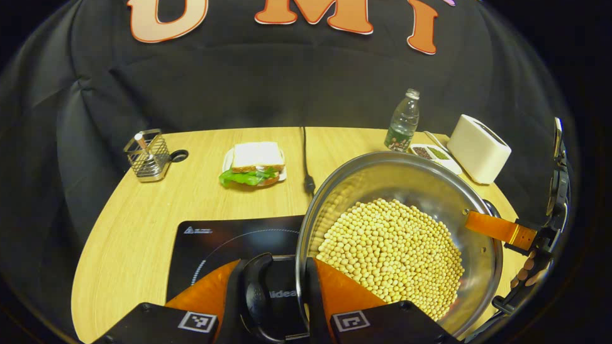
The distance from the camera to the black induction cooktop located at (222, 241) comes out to 9.2 in.
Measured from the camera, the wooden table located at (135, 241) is 9.5 in away.
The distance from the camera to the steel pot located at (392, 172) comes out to 9.3 in.
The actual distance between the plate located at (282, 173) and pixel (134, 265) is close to 14.2 in.
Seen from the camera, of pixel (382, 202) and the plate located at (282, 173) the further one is the plate located at (282, 173).
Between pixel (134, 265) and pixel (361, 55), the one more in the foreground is pixel (134, 265).
